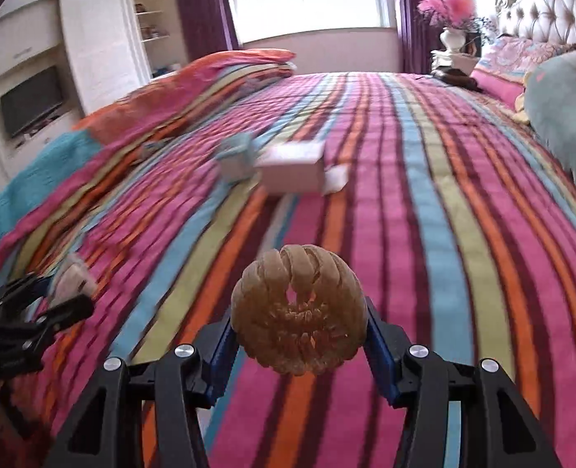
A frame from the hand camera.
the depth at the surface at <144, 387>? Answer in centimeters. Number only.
6.2

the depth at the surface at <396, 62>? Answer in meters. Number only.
1.983

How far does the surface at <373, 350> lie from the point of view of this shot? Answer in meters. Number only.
0.086

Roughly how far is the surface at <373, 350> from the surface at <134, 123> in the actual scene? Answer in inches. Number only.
29.6

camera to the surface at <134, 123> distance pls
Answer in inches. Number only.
22.3

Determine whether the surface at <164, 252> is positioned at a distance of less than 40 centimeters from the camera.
Yes.

